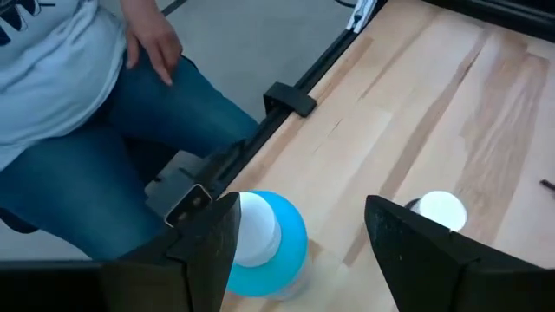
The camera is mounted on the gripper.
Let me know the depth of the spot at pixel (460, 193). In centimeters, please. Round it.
27

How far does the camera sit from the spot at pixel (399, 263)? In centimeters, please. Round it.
8

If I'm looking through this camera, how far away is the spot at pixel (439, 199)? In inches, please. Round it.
7

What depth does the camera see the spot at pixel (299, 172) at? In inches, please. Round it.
12

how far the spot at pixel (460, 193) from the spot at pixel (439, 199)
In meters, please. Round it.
0.12

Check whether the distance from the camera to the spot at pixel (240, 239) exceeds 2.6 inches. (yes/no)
yes

